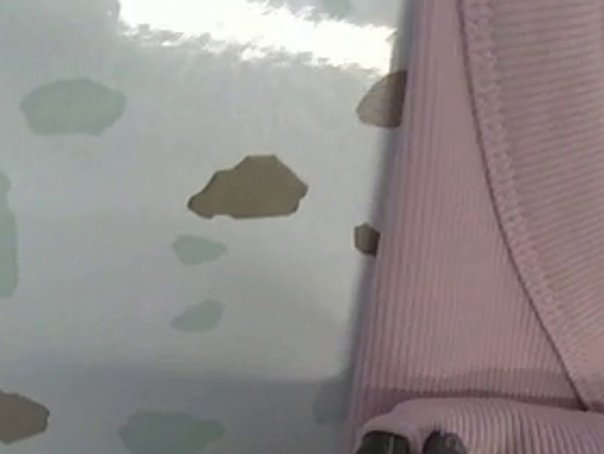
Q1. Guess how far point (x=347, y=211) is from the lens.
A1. about 15 cm

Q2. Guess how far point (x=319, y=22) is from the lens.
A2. about 14 cm

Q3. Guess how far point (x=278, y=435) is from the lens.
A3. about 16 cm

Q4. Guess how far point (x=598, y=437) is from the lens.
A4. about 16 cm

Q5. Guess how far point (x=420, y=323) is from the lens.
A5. about 15 cm

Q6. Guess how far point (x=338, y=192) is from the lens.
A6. about 15 cm

